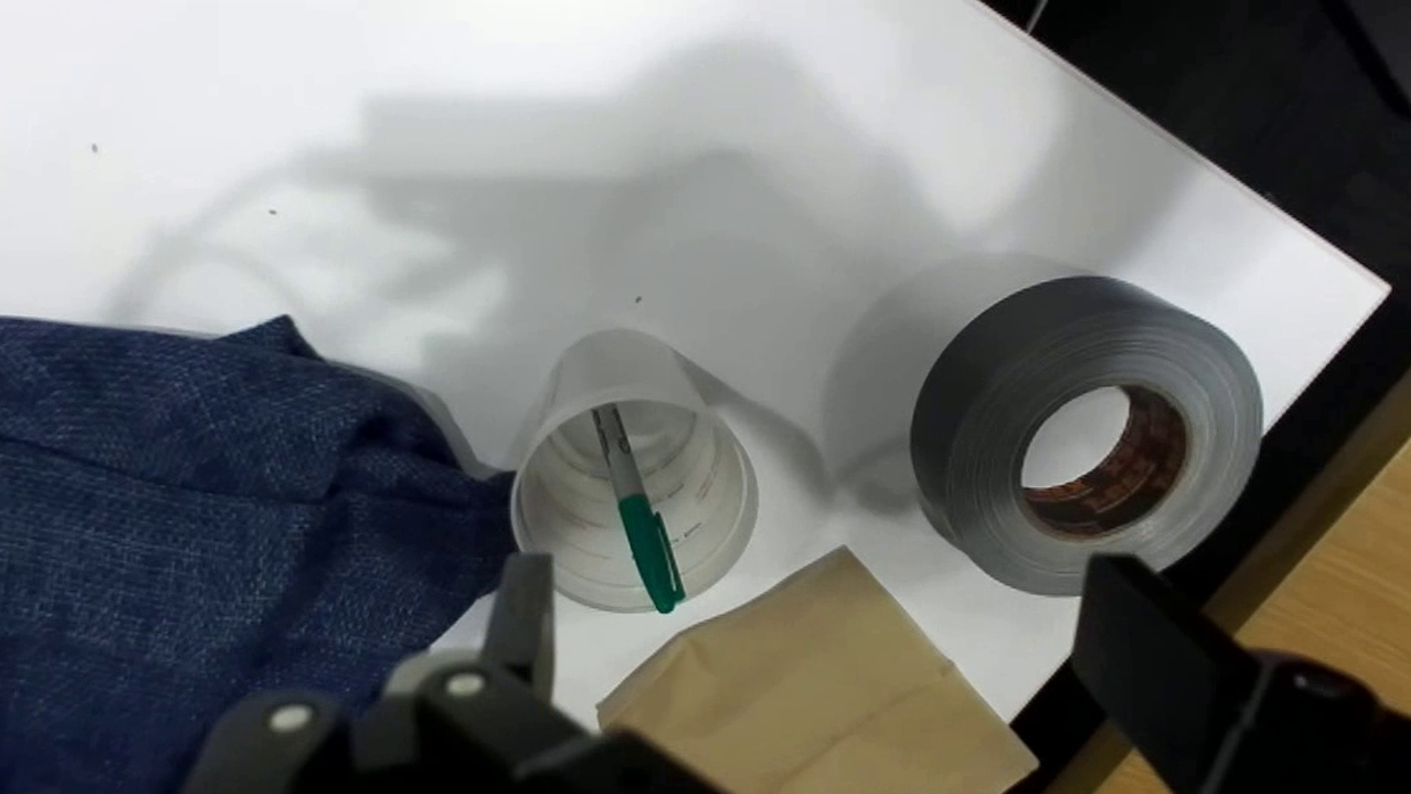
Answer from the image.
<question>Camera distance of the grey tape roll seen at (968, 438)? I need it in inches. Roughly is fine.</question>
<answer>17 inches</answer>
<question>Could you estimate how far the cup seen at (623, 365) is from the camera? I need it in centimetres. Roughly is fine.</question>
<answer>38 centimetres</answer>
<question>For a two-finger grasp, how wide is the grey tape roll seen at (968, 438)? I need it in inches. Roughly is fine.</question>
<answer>6 inches</answer>
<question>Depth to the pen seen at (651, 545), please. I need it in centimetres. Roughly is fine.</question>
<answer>39 centimetres</answer>
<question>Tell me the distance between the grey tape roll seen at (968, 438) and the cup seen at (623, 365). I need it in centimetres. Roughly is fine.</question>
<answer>16 centimetres</answer>
